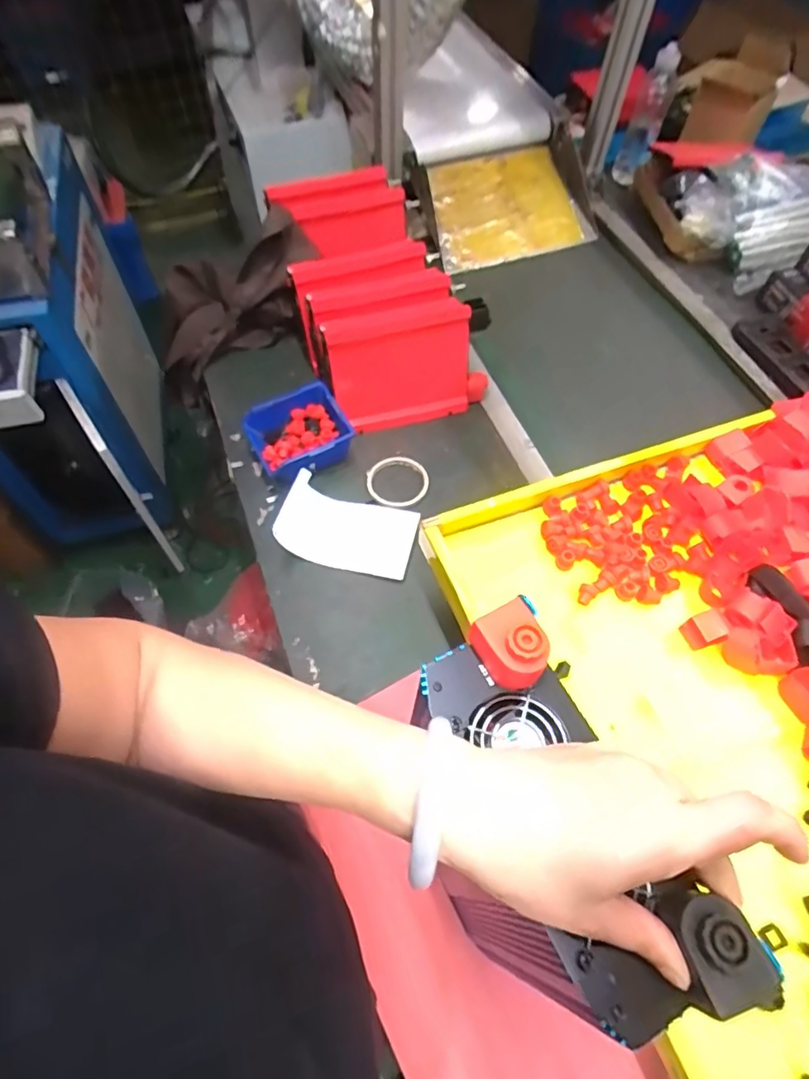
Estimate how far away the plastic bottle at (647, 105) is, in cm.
111.0
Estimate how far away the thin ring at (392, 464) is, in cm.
82.6
